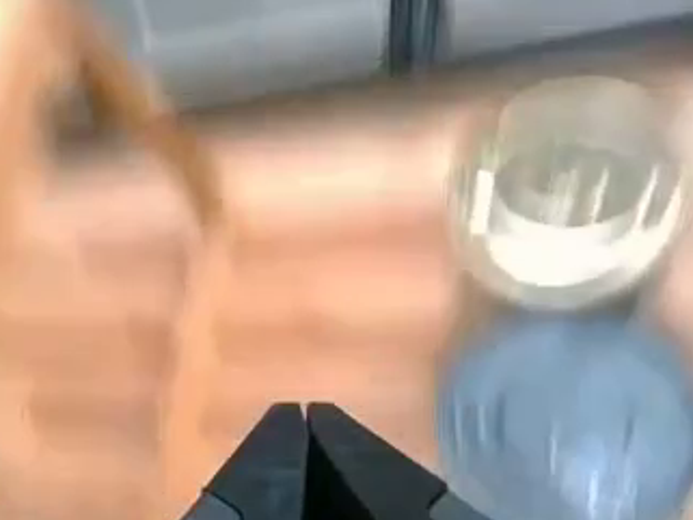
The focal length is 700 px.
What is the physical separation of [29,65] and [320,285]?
16.0 centimetres

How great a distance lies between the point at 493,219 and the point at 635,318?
6.5 centimetres

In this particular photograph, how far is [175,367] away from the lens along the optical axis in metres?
0.320

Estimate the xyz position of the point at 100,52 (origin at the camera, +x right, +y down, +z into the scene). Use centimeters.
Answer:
(-9.1, -7.6, 25.3)

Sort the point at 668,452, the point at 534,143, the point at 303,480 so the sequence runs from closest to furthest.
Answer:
1. the point at 303,480
2. the point at 668,452
3. the point at 534,143

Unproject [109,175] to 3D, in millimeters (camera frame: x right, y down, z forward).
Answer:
(-132, -47, 379)

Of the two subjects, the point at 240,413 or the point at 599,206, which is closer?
the point at 599,206

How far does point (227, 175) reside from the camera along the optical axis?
14.13 inches

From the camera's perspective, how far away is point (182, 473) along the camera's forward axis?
0.978 feet

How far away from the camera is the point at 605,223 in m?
0.275

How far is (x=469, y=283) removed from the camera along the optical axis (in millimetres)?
304

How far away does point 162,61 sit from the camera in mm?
404

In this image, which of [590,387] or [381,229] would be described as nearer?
[590,387]

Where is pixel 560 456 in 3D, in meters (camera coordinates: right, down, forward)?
(0.077, 0.072, 0.263)

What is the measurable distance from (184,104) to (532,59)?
0.179m

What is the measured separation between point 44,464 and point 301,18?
0.866ft

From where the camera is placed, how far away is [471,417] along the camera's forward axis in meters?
0.274

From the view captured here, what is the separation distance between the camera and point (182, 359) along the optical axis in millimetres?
322

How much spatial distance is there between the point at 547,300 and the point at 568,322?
0.040 feet

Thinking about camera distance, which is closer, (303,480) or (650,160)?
(303,480)

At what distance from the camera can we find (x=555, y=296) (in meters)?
0.289

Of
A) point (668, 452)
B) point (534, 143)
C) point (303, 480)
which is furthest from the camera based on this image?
point (534, 143)

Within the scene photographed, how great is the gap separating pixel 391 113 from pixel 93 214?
6.53 inches
